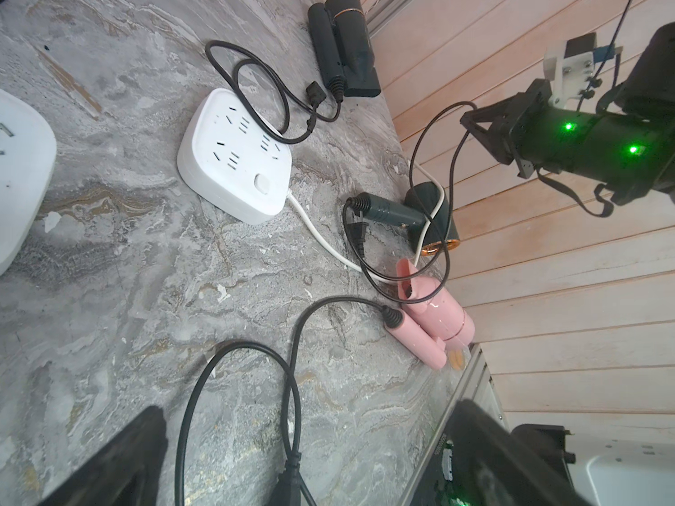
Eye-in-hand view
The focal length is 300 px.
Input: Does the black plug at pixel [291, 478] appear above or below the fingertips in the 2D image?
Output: below
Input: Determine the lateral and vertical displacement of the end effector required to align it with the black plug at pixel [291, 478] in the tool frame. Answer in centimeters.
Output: left: 1.3, down: 15.6
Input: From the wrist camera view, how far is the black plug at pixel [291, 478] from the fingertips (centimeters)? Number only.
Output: 16.9
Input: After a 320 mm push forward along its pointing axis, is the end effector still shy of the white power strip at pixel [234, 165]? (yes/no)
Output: no
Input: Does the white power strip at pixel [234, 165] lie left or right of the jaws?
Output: left
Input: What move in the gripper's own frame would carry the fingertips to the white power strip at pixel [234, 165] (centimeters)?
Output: left: 6.2, up: 2.9, forward: 18.7
